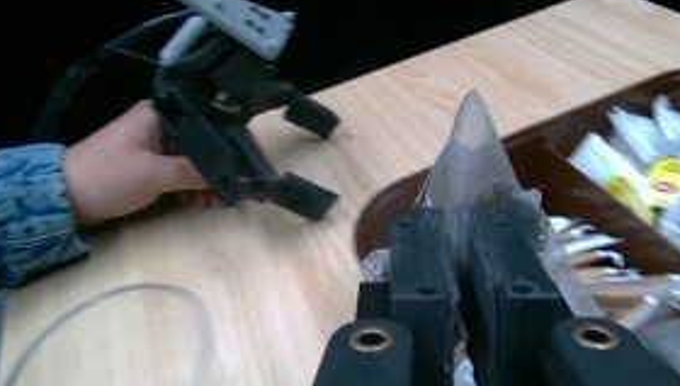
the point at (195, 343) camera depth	0.305 m
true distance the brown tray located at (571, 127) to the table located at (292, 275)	0.187 m
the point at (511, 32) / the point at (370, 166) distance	0.229 m
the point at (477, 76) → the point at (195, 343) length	0.317 m
